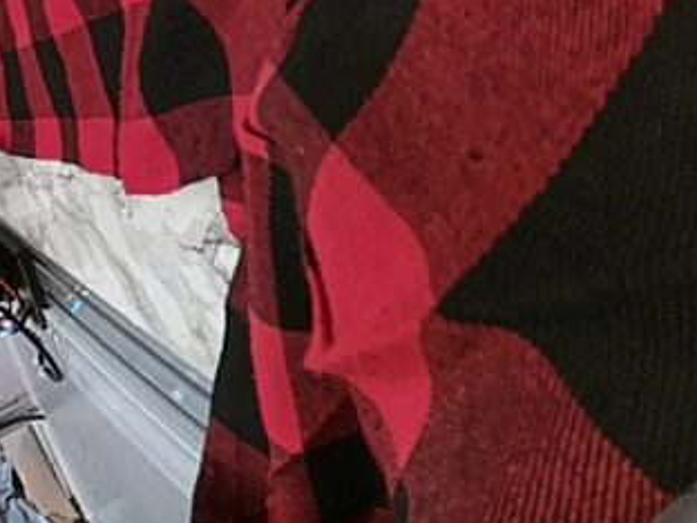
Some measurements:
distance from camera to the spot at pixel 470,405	9.0 centimeters
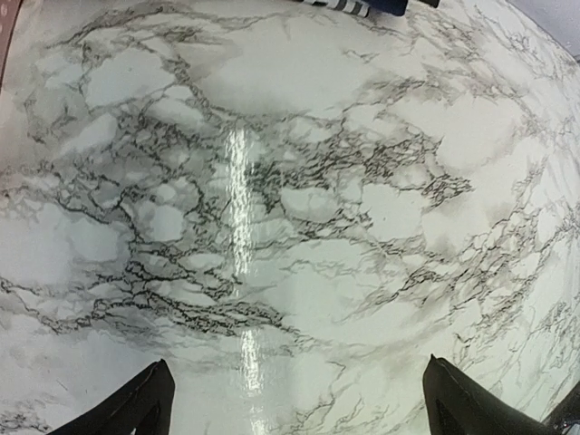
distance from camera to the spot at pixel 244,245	18.1 centimeters
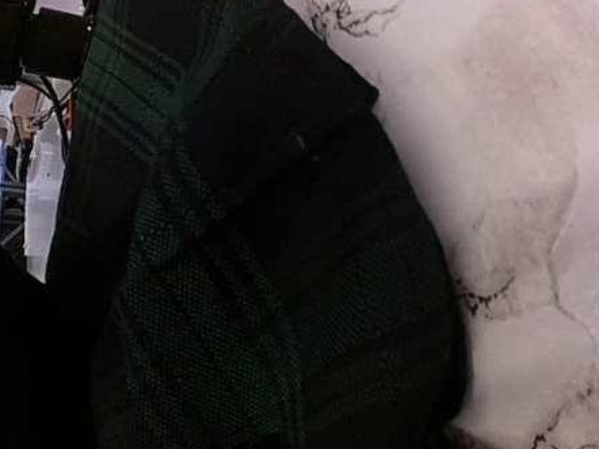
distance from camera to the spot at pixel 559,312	7.6 centimeters
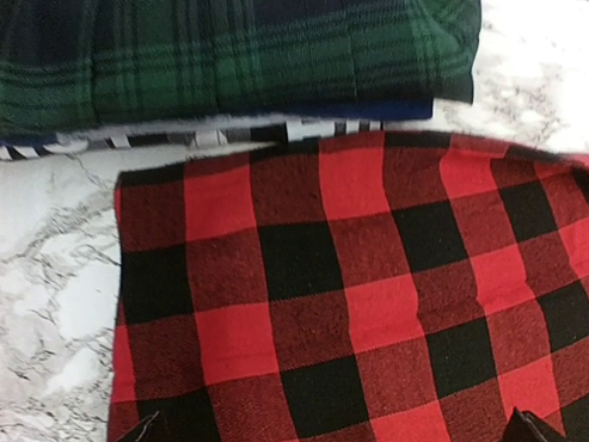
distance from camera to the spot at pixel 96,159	22.9 centimeters
